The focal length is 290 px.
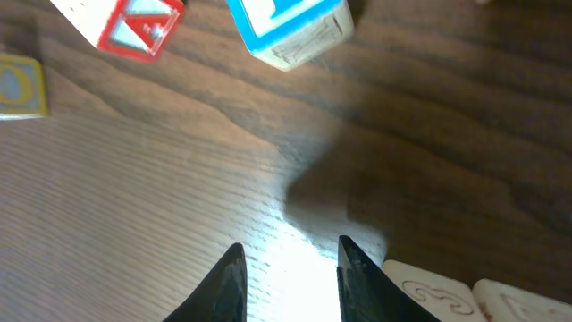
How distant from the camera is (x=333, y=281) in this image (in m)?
0.115

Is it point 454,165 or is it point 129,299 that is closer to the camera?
point 454,165

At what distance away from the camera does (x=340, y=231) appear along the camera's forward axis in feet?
0.367

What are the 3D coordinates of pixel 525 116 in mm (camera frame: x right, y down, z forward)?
(75, -13, 88)

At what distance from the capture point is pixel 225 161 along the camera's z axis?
0.124 meters

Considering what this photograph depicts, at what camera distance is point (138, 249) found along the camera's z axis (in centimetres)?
14.7

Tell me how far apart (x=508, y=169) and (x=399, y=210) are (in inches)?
1.40

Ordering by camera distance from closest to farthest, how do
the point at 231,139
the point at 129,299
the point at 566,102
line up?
the point at 566,102
the point at 231,139
the point at 129,299

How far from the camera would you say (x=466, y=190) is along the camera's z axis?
0.315 feet

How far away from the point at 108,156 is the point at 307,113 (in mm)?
106

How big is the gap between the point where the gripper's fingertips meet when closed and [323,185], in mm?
34

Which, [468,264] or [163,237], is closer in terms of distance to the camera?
[468,264]

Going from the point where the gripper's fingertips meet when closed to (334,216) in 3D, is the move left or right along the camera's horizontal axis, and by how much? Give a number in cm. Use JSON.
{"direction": "right", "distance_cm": 2.0}

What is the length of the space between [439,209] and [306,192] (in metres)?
0.047

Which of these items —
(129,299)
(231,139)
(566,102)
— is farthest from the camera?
(129,299)

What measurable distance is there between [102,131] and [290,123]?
0.328 ft

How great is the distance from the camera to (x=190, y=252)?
13.7 centimetres

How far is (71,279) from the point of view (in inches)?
6.59

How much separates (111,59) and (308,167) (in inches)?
4.27

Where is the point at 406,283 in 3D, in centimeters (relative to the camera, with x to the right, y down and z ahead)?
(4.2, 4.3, 9.9)

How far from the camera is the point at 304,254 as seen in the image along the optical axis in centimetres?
11.8

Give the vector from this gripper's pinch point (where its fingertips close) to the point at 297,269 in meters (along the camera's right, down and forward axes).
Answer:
(0.006, 0.011, 0.025)

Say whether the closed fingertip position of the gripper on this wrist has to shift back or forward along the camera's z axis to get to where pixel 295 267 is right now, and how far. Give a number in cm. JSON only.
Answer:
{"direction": "forward", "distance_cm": 2.5}

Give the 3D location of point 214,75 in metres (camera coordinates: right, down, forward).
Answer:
(-0.028, -0.035, 0.121)

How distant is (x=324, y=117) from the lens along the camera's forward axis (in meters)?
0.108

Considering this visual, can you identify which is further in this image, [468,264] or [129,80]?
[129,80]

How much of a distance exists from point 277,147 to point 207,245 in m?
0.057
